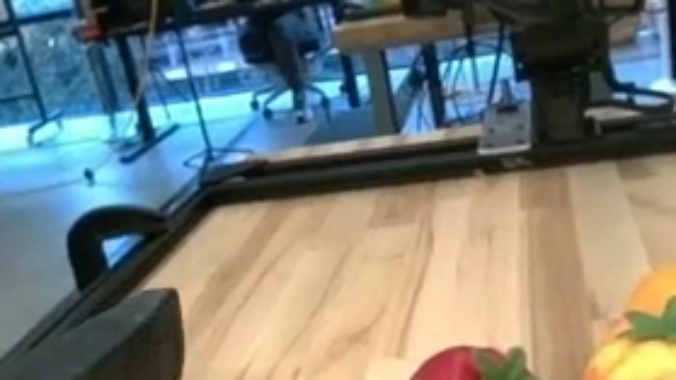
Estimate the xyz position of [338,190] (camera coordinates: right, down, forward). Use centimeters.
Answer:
(0.1, 0.0, 79.6)

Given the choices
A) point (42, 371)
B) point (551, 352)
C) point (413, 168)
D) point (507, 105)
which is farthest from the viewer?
point (507, 105)

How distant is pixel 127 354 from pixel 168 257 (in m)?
0.637

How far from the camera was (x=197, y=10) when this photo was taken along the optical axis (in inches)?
156.63

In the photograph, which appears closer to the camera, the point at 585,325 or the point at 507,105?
the point at 585,325

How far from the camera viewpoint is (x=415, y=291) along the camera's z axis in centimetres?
54.9

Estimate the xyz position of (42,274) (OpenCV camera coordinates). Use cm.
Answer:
(-120.4, 34.6, 323.5)

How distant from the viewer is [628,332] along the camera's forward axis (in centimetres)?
33.1

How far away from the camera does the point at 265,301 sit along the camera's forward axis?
580 mm

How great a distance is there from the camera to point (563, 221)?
0.612 metres

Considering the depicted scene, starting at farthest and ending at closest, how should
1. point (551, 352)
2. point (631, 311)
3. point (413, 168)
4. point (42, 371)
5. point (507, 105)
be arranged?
point (507, 105) → point (413, 168) → point (551, 352) → point (631, 311) → point (42, 371)

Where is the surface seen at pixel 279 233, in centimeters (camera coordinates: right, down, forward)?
(-5.2, 3.9, 71.3)

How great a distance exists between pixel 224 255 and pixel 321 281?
0.422ft

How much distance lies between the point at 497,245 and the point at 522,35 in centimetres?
21.3

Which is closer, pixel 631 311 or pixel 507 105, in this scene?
pixel 631 311

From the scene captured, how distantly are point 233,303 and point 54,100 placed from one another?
448.3 cm

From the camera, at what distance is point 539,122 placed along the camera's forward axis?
750 millimetres

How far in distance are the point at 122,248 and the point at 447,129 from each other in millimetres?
377

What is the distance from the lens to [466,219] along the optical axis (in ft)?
2.155

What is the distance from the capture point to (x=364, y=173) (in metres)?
0.792

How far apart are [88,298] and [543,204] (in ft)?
1.235

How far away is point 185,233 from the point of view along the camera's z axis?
2.479 feet

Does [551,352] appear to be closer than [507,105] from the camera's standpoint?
Yes
